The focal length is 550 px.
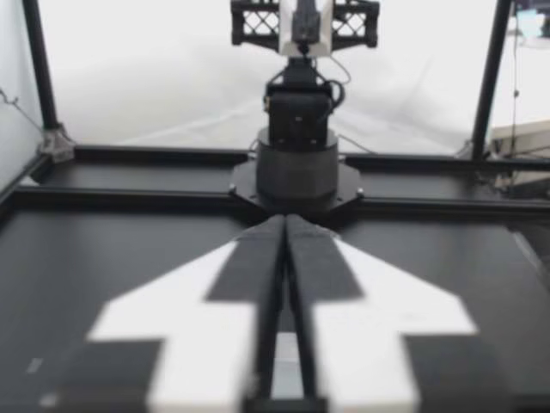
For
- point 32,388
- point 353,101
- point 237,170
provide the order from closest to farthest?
point 32,388 < point 237,170 < point 353,101

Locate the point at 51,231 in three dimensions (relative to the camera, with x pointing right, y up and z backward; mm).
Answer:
(-323, -37, -733)

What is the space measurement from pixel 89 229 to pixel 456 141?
0.653m

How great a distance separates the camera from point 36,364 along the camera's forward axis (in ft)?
1.705

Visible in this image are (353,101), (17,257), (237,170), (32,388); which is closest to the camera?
(32,388)

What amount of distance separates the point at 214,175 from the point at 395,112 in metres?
0.384

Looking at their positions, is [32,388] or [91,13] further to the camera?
[91,13]

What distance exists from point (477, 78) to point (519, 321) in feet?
1.646

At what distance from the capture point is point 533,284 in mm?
649

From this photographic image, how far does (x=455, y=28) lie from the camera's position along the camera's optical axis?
3.037 ft

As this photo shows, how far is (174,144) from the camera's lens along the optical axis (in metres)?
1.062

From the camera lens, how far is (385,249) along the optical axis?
27.83 inches

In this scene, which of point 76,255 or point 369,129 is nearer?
point 76,255

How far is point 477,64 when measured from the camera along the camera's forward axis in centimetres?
93.6

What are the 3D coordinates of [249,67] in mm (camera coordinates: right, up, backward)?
(-80, 256, -1031)

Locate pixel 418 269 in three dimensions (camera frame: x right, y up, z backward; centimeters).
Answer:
(15.5, -8.1, -67.0)

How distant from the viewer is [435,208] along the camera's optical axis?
79.3 cm

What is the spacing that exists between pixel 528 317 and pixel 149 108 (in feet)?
2.425

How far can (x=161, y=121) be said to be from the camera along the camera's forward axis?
1039mm

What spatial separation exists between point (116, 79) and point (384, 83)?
1.616ft

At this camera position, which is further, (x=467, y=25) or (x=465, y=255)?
(x=467, y=25)

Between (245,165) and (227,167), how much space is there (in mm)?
61

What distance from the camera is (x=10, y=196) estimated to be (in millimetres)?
791
